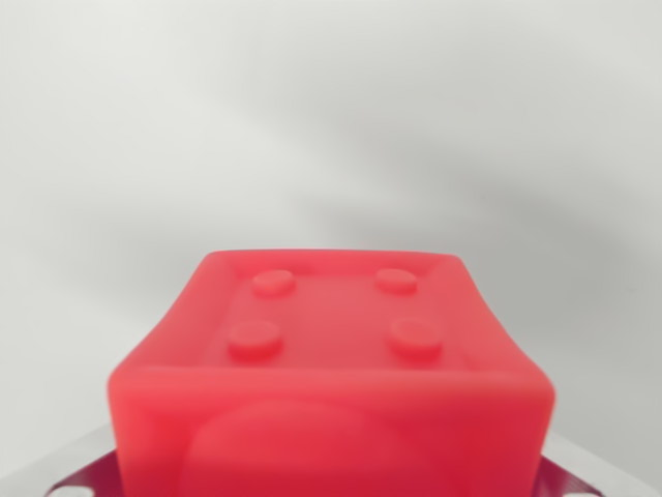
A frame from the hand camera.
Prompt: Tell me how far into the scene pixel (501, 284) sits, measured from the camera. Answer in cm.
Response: about 20.4 centimeters

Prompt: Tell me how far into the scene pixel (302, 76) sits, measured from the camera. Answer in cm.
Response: about 18.4 centimeters

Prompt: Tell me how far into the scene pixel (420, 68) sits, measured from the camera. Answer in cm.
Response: about 18.3 centimeters

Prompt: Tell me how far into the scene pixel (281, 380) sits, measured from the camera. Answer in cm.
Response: about 6.6 centimeters

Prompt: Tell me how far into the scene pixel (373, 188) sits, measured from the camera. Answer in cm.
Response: about 19.4 centimeters

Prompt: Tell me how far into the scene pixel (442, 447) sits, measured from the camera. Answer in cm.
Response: about 6.9 centimeters

